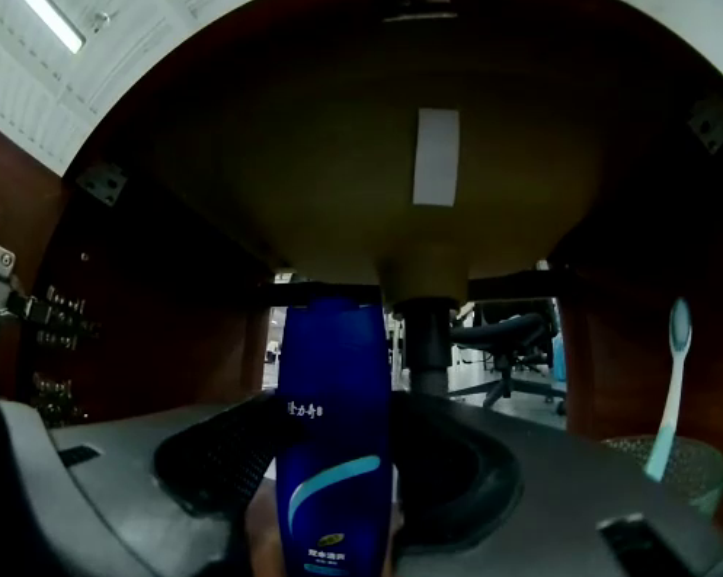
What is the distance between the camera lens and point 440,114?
0.361 feet

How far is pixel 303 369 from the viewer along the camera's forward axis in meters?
0.094

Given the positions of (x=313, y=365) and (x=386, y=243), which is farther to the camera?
(x=386, y=243)

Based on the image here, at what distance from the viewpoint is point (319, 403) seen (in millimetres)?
88

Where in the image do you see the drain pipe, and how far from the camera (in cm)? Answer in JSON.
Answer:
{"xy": [425, 330], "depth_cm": 16.7}

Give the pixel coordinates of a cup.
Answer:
[666,461]

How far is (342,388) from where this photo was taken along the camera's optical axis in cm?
9.0

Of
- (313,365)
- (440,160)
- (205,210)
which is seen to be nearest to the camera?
(313,365)

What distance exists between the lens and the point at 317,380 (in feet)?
0.301

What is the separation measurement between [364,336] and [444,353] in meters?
0.095

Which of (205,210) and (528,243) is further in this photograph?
(205,210)

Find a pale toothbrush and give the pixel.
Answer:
[672,401]

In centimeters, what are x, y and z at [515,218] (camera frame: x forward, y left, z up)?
(13.6, -10.9, 4.8)

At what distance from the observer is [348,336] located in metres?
0.097

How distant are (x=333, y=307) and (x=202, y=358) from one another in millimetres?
277

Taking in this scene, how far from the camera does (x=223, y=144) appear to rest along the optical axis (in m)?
0.131

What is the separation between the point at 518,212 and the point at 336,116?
5.36 inches

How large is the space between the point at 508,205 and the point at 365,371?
138 millimetres

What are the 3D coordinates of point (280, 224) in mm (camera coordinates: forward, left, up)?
(168, 66, 53)

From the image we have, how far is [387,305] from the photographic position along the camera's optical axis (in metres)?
0.192

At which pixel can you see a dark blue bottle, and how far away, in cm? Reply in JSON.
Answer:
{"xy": [335, 441], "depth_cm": 8.3}
